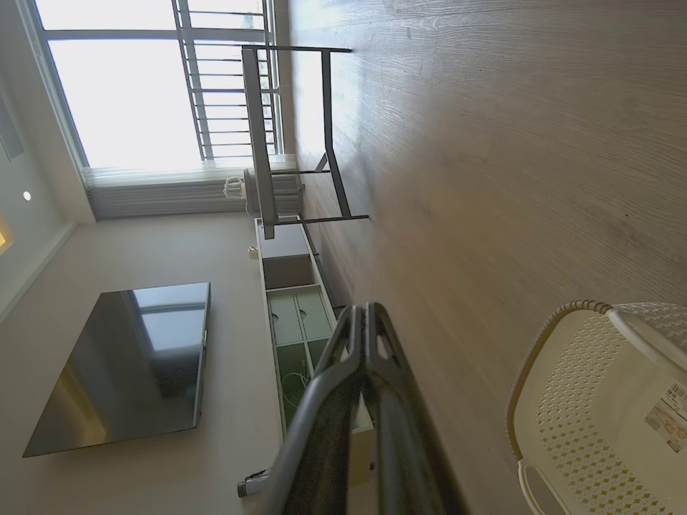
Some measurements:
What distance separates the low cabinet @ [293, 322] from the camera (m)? approx. 1.81 m
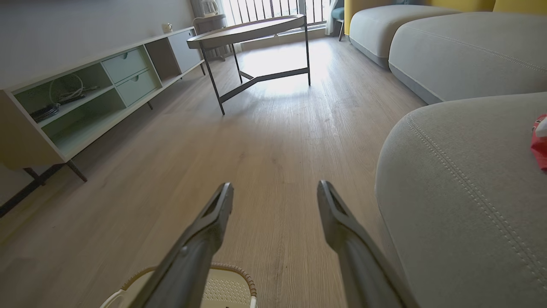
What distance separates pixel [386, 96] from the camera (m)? approx. 1.16 m
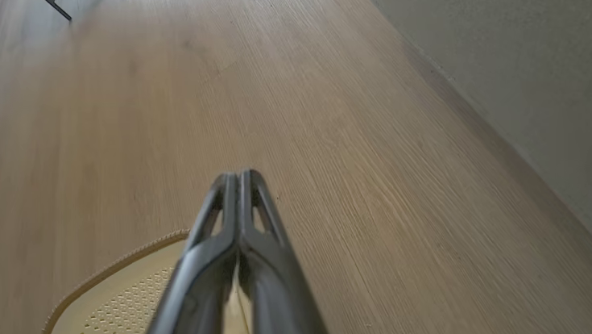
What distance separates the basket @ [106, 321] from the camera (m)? approx. 0.46 m
